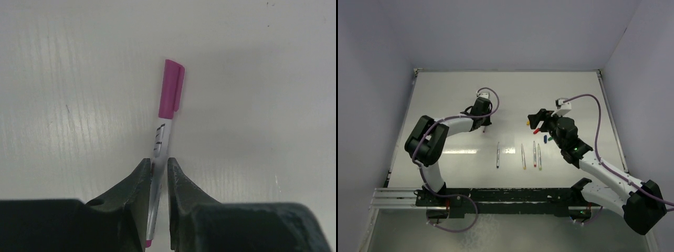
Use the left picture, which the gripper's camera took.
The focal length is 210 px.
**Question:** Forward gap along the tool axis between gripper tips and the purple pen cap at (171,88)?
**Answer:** 36 millimetres.

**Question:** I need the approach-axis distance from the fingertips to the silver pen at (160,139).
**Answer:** 13 millimetres.

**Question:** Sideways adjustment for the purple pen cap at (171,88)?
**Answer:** Right by 9 millimetres.

